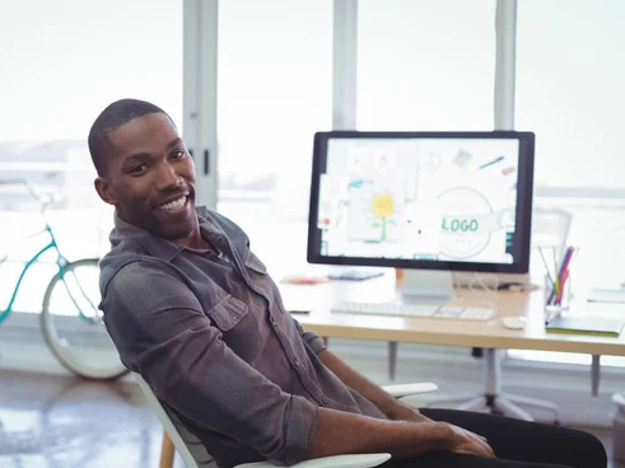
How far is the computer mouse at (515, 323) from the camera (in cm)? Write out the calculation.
Endpoints: (502, 322), (526, 322)
True span ≈ 6.0 cm
Span in pixels = 526 − 502 = 24 px
Focal length ≈ 930 px
Depth = focal length × true span / span in pixels = 930 × 6.0 / 24 = 232.5 cm
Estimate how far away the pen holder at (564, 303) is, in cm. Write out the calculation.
Endpoints: (569, 275), (545, 322)
True span ≈ 14.6 cm
Span in pixels = √((569 − 545)² + (322 − 275)²) = 53 px
Depth = focal length × true span / span in pixels = 930 × 14.6 / 53 = 256.2 cm
